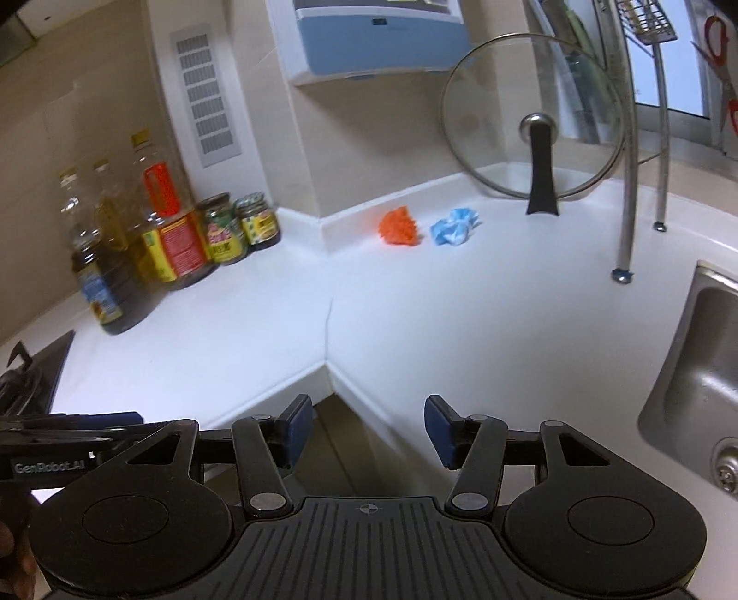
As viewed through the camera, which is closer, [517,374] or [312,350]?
[517,374]

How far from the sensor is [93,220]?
15.65 inches

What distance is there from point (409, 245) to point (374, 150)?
0.538ft

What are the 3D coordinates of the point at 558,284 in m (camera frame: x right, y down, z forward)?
(0.215, -0.038, 0.342)

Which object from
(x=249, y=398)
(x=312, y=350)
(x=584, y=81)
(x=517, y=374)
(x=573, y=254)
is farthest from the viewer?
(x=584, y=81)

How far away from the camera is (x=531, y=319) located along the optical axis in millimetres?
303

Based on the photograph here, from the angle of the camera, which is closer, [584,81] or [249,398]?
[249,398]

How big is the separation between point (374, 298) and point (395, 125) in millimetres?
309

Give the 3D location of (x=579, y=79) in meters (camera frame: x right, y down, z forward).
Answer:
(0.409, -0.458, 0.445)

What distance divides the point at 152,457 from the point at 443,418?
8.9cm

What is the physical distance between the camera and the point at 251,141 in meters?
0.586

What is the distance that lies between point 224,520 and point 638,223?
25.73 inches

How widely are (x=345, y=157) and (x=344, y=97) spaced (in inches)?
3.74

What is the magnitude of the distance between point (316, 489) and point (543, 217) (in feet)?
1.773

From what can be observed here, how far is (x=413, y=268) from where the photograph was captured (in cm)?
43.3

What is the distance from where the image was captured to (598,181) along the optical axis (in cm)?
50.1

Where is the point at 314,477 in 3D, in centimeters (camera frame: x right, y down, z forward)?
(-6.5, 20.0, 39.7)

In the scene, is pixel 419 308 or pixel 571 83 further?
pixel 571 83

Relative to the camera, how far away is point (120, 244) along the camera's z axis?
44.7 cm

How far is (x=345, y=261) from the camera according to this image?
0.487 metres

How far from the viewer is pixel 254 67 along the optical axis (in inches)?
17.01

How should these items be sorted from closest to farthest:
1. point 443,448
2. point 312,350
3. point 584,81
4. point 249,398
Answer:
point 443,448 → point 249,398 → point 312,350 → point 584,81

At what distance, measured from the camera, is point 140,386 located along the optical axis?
337 millimetres
